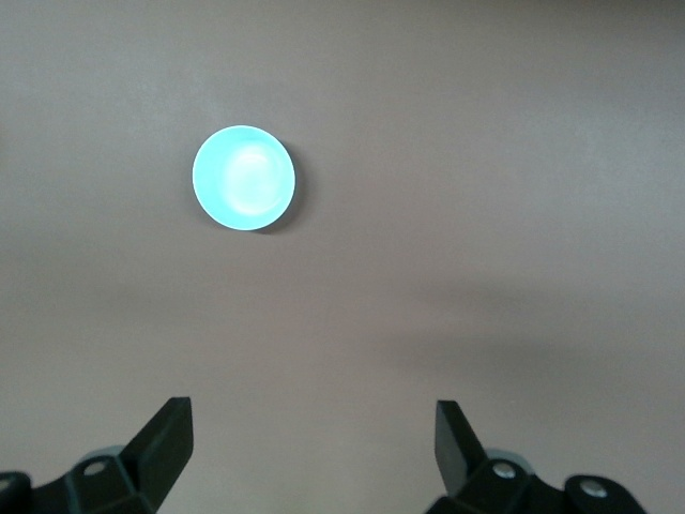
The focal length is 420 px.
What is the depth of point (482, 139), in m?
0.509
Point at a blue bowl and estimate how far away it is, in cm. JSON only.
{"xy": [243, 171], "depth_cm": 51.4}
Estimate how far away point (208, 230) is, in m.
0.536
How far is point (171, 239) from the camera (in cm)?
53.9
